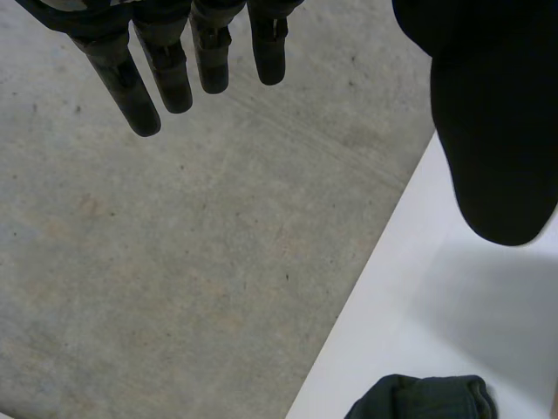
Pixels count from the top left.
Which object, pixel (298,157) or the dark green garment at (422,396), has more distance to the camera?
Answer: pixel (298,157)
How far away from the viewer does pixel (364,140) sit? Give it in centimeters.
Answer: approx. 53.0 cm
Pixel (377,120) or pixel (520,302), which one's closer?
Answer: pixel (520,302)
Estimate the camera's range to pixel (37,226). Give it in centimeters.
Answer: approx. 49.4 cm
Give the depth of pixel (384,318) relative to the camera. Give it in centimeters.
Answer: approx. 39.2 cm
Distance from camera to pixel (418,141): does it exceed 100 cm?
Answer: no
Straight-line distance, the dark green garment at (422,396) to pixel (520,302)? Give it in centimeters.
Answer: approx. 9.1 cm
